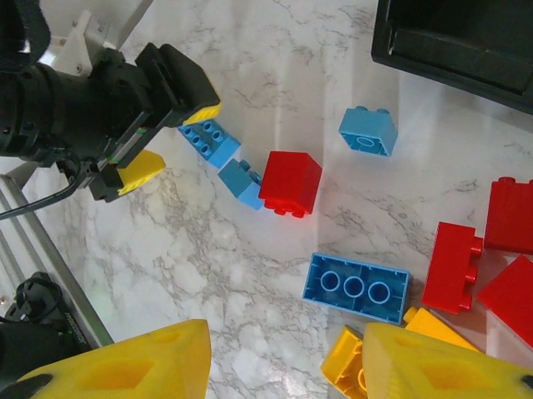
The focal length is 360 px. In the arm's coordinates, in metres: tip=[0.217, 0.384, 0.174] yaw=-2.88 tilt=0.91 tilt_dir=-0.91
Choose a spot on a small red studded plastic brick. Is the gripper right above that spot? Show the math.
Small red studded plastic brick: pixel (452, 275)
Spot straight below the gripper: (401, 344)
Gap right in the image ≈ 0.036 m
Gap up in the image ≈ 0.035 m
Image right, in the arm's axes = (cos(yaw), sin(yaw)) = (cos(-2.88), sin(-2.88)) = (-0.966, -0.259)
Image up, in the arm's axes = (-sin(yaw), cos(yaw)) = (0.259, -0.966)
Move = gap right × image right + gap up × image up = 0.036 × (-0.966, -0.259) + 0.035 × (0.259, -0.966) = (-0.026, -0.043) m
New position = tip + move = (0.217, 0.384) + (-0.026, -0.043) = (0.191, 0.341) m
Length of the move = √((-0.026)² + (-0.043)²) = 0.050 m
Lined up (within 0.02 m)? 0.050 ≥ 0.02, so no
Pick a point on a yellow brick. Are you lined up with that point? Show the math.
Yellow brick: pixel (420, 322)
Spot straight below the gripper: (401, 344)
Gap right in the image ≈ 0.017 m
Gap up in the image ≈ 0.011 m
Image right, in the arm's axes = (cos(yaw), sin(yaw)) = (cos(-2.88), sin(-2.88)) = (-0.966, -0.259)
Image up, in the arm's axes = (-sin(yaw), cos(yaw)) = (0.259, -0.966)
Move = gap right × image right + gap up × image up = 0.017 × (-0.966, -0.259) + 0.011 × (0.259, -0.966) = (-0.014, -0.015) m
New position = tip + move = (0.217, 0.384) + (-0.014, -0.015) = (0.203, 0.369) m
Length of the move = √((-0.014)² + (-0.015)²) = 0.021 m
Lined up (within 0.02 m)? 0.021 ≥ 0.02, so no
